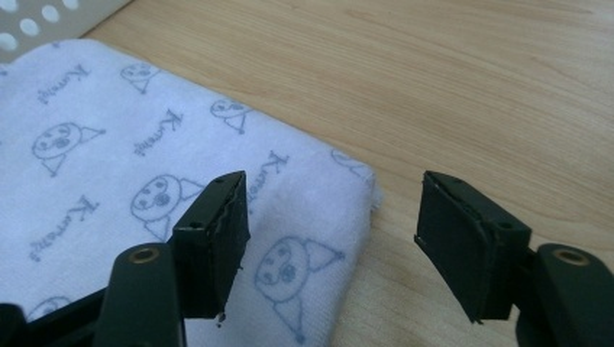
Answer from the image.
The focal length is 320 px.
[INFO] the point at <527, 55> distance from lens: 18 centimetres
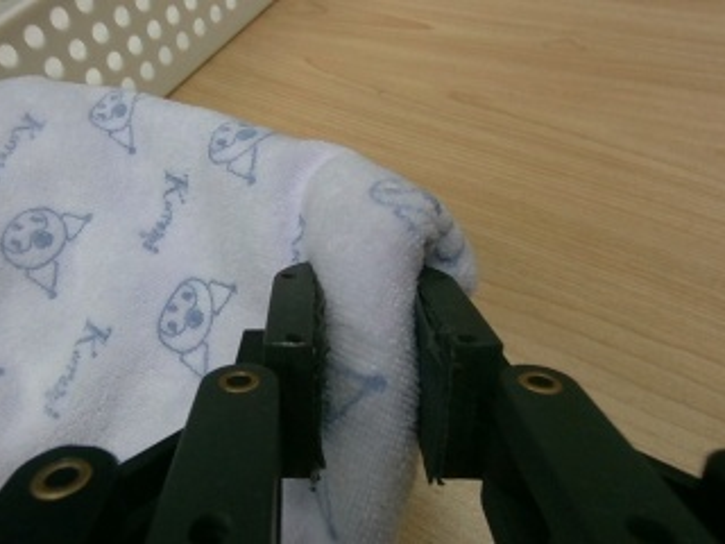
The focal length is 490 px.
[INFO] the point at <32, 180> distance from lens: 15 centimetres
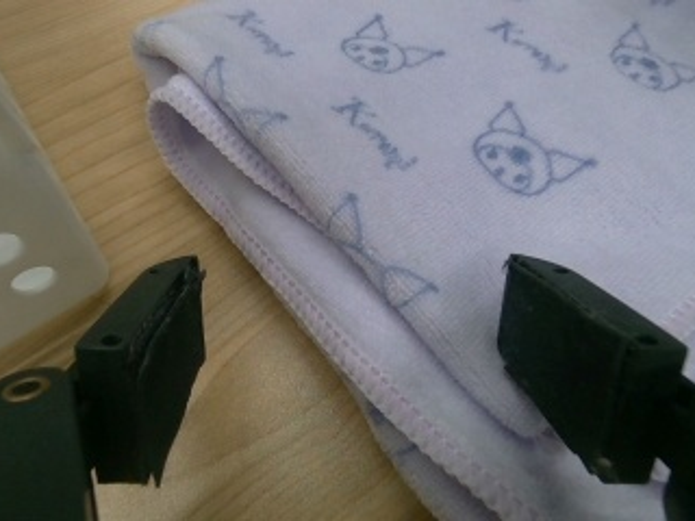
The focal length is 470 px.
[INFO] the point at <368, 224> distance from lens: 11 centimetres
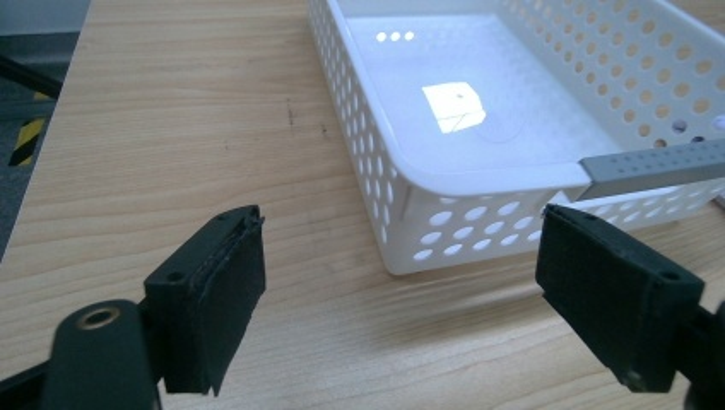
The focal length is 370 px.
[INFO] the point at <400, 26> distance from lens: 34 centimetres
